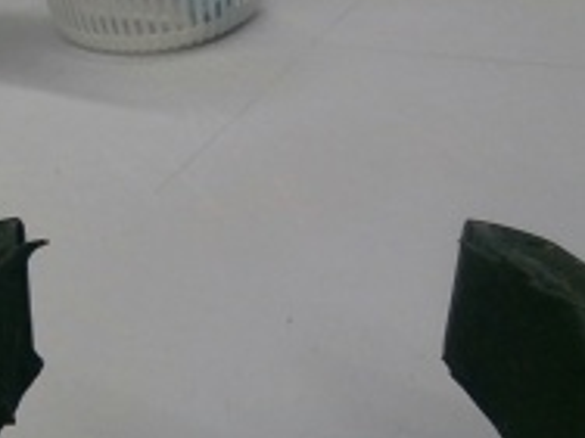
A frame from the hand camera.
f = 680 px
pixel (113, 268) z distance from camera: 8.6 in
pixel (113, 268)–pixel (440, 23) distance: 8.4 in
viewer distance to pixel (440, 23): 13.6 in
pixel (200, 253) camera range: 8.7 in
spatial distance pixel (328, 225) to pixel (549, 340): 5.8 in
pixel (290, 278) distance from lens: 8.2 in
